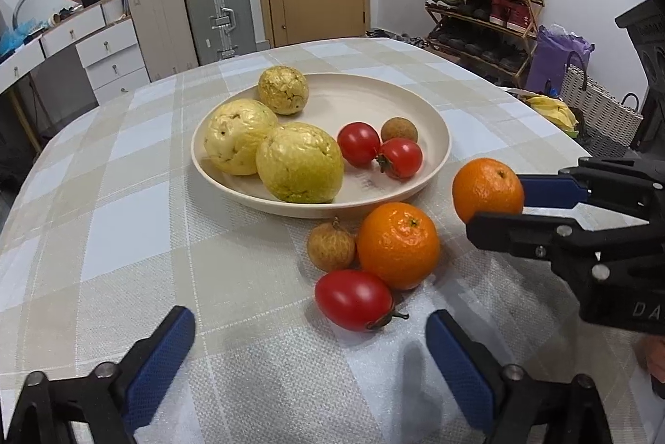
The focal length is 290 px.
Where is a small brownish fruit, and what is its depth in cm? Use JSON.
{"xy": [330, 247], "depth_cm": 16.4}
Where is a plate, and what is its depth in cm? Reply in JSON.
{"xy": [340, 100], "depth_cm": 31.1}
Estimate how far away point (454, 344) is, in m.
0.085
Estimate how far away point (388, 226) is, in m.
0.152
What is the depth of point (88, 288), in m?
0.176
